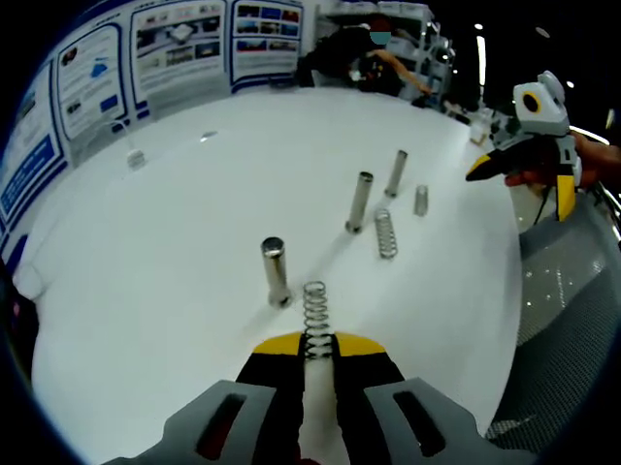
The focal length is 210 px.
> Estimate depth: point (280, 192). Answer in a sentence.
The distance from the camera to point (280, 192) is 224 mm.
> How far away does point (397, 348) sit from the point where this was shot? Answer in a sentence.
From the lens, point (397, 348) is about 116 mm away.
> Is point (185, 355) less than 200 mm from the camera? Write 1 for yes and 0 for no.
1
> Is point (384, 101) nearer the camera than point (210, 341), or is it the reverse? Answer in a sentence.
Comparing point (384, 101) and point (210, 341), the smaller distance from the camera belongs to point (210, 341).
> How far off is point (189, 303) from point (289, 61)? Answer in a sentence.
Point (189, 303) lies at a distance from point (289, 61) of about 2793 mm.
